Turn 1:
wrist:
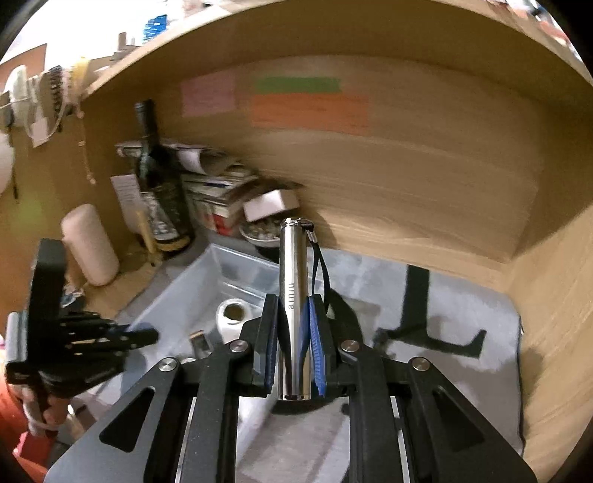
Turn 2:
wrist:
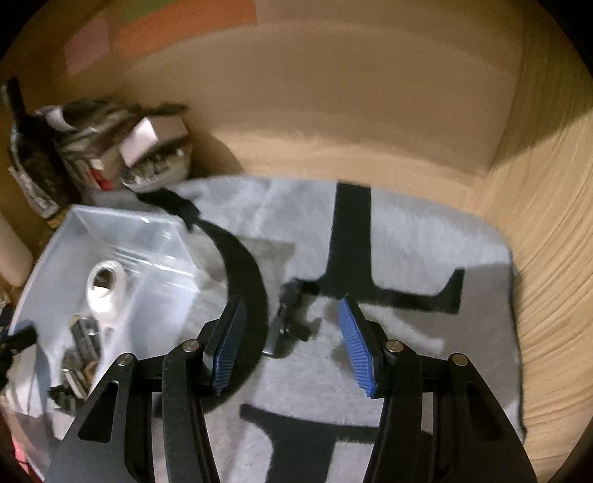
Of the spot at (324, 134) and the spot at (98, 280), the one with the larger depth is the spot at (324, 134).
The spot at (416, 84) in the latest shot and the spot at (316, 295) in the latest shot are 251 mm apart.
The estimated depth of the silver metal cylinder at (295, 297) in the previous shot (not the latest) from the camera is 111 mm.
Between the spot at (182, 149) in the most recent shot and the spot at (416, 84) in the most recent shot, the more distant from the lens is the spot at (182, 149) in the most recent shot.
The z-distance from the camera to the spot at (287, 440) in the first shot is 162 mm.
